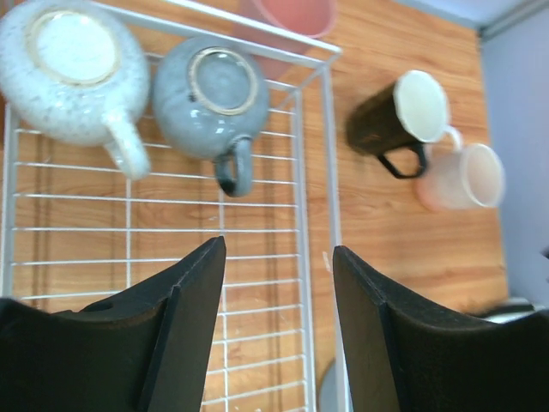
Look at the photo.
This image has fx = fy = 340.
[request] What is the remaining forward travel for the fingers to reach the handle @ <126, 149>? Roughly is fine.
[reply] 101 mm
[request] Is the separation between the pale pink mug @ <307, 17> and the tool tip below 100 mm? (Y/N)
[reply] N
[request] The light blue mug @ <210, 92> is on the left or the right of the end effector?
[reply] Left
